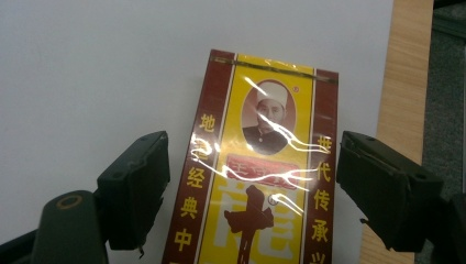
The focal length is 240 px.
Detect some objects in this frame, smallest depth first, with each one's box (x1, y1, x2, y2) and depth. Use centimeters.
1. yellow and brown box: [163, 50, 339, 264], 9.1 cm
2. white paper sheet: [0, 0, 392, 264], 12.5 cm

